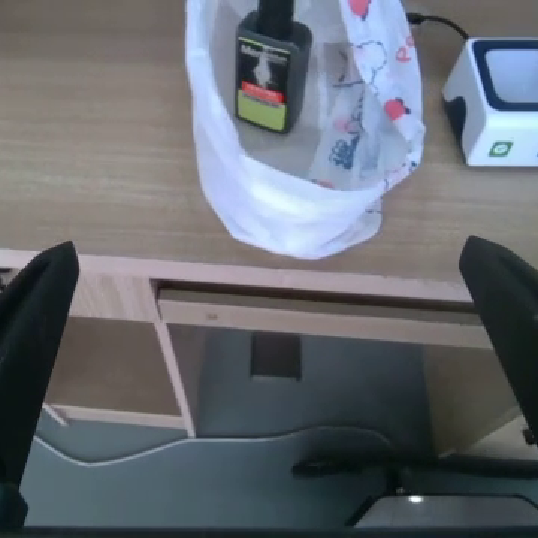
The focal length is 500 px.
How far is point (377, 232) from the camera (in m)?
0.423
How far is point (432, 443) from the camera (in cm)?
100.7
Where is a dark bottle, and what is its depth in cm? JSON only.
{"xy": [272, 36], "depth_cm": 41.1}
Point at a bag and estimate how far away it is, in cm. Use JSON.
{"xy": [296, 186], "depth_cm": 32.9}
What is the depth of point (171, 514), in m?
0.951
